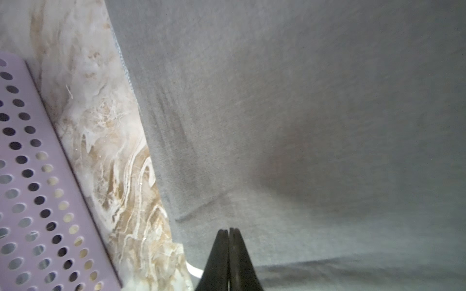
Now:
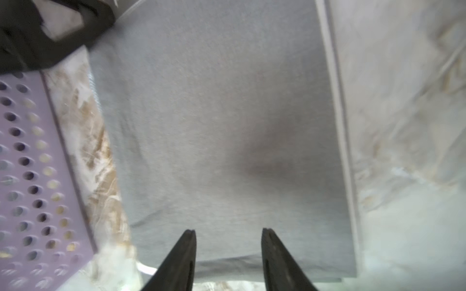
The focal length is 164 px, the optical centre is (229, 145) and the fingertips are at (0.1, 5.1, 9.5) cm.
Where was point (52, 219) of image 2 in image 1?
[77, 264]
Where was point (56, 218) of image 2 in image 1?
[81, 262]
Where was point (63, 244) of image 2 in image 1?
[91, 286]
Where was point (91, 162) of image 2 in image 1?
[106, 203]
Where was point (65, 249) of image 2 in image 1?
[93, 289]
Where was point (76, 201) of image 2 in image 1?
[98, 240]
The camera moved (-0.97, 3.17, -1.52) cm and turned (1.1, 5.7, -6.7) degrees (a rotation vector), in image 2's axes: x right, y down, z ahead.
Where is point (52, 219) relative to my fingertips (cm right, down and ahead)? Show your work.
In image 1: (77, 264)
Lens distortion: small, but non-square pixels can throw off triangulation
Depth ≈ 17.9 cm
Right of the camera ≈ -19.5 cm
Down from the camera ≈ 7.6 cm
Offset = (right, down, depth) - fingertips = (-19.5, 7.6, 17.9) - (0.1, 5.1, 9.5) = (-19.6, 2.5, 8.4) cm
Between the fingers? no
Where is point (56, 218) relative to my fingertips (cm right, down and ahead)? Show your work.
In image 1: (81, 262)
Lens distortion: small, but non-square pixels can throw off triangulation
Depth ≈ 18.2 cm
Right of the camera ≈ -19.4 cm
Down from the camera ≈ 7.7 cm
Offset = (right, down, depth) - fingertips = (-19.4, 7.7, 18.2) - (0.1, 5.1, 9.5) = (-19.5, 2.6, 8.7) cm
Between the fingers? no
